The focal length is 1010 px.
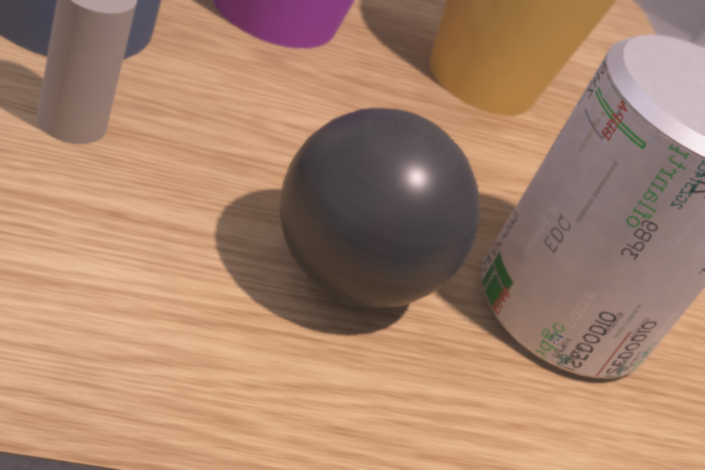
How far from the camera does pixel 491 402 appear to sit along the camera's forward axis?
357mm

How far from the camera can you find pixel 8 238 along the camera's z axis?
336 mm

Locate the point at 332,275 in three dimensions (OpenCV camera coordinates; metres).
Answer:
(-0.007, 0.013, 0.336)

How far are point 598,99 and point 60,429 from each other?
198 millimetres

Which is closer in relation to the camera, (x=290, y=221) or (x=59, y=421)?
(x=59, y=421)

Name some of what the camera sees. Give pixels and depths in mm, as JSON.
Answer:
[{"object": "ball", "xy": [380, 207], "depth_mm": 322}]

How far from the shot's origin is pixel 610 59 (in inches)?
13.31

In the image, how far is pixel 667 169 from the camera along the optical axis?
319mm

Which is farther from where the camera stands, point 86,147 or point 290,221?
point 86,147

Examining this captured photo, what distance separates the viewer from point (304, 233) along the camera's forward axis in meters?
0.335

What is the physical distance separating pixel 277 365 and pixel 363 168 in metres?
0.071

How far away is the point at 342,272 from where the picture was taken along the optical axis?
332 mm

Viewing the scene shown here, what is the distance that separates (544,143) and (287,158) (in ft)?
0.478

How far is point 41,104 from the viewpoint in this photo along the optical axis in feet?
1.236

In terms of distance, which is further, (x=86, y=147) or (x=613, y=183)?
(x=86, y=147)

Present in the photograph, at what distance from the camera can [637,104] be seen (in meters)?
0.320

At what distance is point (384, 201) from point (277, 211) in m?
0.081

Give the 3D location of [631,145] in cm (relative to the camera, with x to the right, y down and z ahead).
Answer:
(8.9, -2.9, 32.3)
